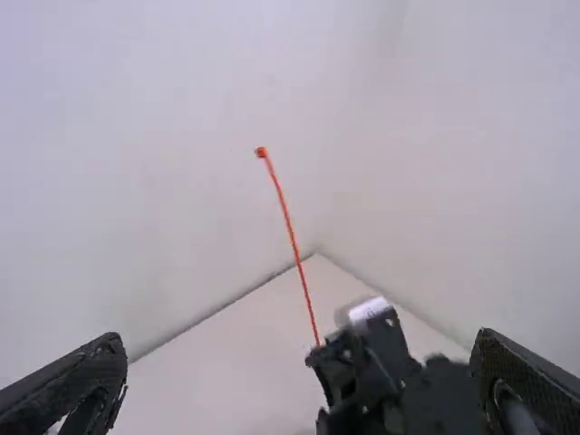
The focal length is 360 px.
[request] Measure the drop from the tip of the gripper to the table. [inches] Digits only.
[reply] 18.6
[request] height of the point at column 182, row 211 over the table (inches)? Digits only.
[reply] 10.6
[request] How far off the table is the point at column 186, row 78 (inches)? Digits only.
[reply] 18.3
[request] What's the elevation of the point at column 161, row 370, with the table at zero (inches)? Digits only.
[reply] 0.0
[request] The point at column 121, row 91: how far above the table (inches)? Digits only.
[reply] 17.4
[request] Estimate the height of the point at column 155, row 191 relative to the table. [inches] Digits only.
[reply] 12.3
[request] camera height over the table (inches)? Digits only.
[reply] 21.4
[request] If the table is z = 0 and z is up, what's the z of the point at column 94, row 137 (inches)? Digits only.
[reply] 15.4
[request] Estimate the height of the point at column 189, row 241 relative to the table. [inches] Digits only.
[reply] 8.3
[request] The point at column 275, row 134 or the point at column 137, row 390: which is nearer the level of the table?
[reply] point at column 137, row 390
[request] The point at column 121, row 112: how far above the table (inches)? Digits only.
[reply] 16.5
